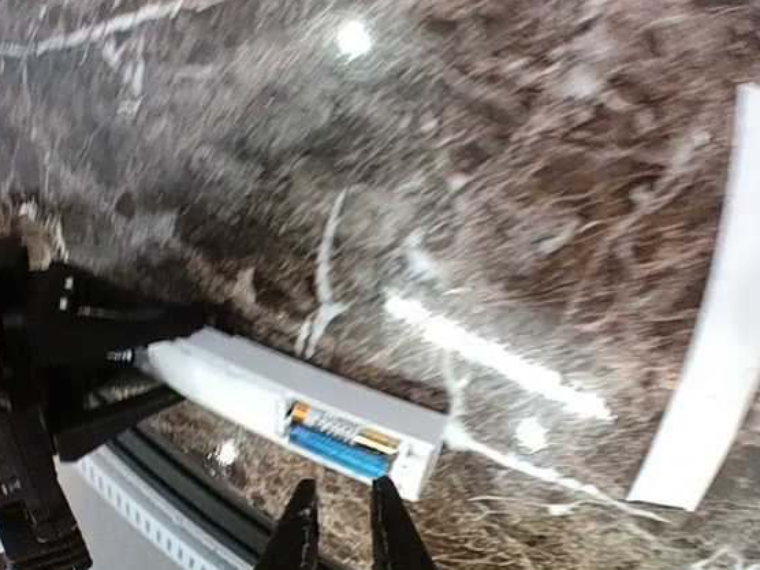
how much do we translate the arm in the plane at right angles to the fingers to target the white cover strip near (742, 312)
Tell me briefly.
13.0 centimetres right and 2.3 centimetres up should do it.

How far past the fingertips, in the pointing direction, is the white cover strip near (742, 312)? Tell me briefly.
Around 3.3 centimetres forward.

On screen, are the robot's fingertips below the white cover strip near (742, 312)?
Yes.

